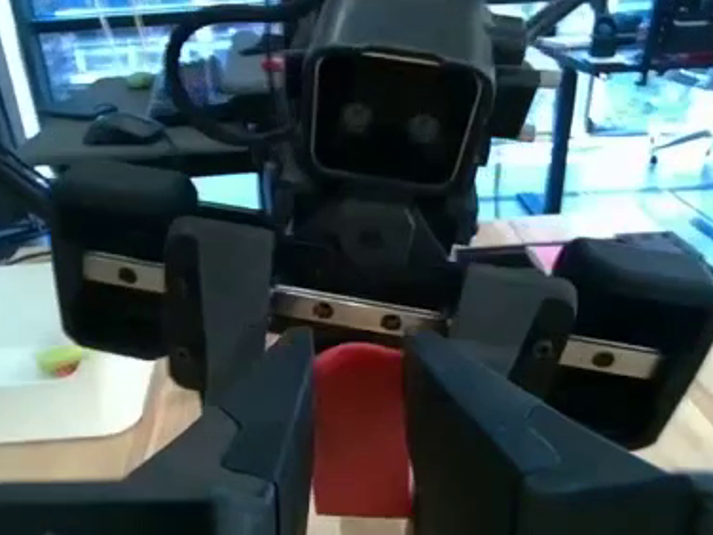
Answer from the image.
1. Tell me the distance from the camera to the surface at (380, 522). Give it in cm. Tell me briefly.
Approximately 37.9 cm.
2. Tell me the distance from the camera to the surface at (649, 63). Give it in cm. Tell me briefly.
Approximately 209.8 cm.
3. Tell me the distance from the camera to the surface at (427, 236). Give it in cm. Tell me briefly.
Approximately 17.5 cm.
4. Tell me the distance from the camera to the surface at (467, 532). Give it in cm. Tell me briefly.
Approximately 7.7 cm.
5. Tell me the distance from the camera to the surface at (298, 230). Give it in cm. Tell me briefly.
Approximately 17.7 cm.
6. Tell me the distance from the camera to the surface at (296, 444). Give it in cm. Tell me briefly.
Approximately 7.4 cm.
